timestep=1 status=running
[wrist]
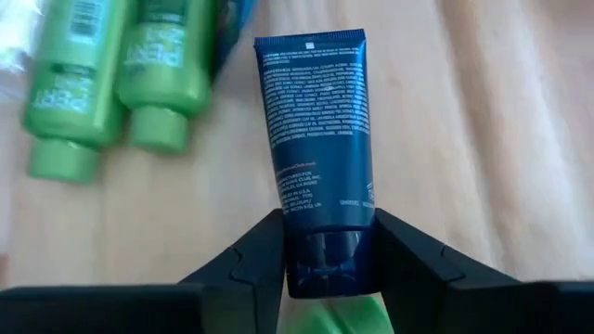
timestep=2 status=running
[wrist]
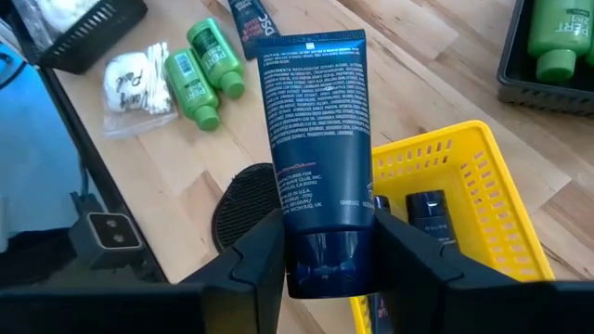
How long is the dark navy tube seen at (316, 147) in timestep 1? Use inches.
about 3.4 inches
